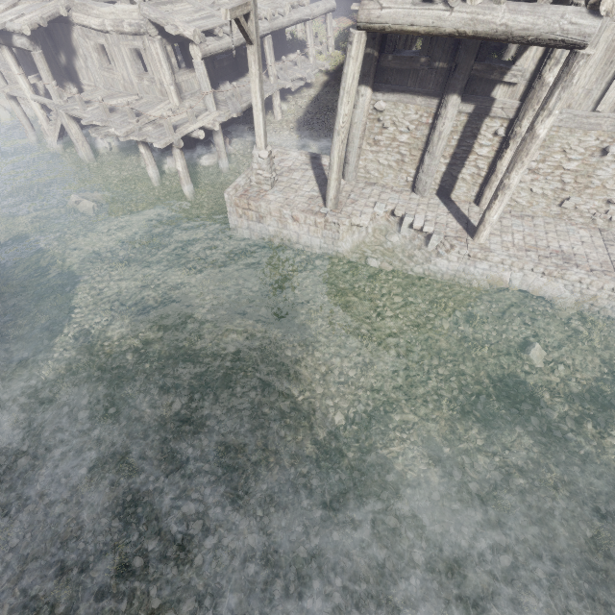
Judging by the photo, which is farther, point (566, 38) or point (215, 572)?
point (566, 38)

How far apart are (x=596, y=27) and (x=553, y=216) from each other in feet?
19.0

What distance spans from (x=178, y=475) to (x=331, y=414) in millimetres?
3478

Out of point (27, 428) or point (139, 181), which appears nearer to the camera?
point (27, 428)

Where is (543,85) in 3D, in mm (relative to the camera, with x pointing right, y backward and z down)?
(5955, -7762, -5615)

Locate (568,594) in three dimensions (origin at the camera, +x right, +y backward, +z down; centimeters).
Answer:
(439, -518, 483)

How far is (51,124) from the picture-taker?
1526 centimetres

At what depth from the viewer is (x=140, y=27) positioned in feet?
38.2

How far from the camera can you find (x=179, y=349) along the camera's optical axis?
846 centimetres

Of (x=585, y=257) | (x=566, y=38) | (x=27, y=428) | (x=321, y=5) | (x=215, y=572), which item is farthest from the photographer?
(x=321, y=5)

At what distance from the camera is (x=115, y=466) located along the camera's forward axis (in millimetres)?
6504

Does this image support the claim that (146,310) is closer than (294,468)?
No

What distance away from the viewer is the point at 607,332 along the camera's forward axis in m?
8.50

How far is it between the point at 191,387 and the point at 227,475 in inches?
91.9

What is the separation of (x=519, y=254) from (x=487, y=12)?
581 centimetres

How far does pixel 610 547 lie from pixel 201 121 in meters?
16.6

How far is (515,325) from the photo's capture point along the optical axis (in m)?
8.73

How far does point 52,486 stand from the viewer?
20.5ft

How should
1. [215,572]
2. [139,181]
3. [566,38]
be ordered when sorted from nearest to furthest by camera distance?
1. [215,572]
2. [566,38]
3. [139,181]

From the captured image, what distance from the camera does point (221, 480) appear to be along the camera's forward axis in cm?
631

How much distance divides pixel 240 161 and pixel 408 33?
984cm

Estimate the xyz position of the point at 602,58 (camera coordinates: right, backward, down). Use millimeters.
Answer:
(7046, -7332, -5946)

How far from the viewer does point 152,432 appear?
6973 millimetres
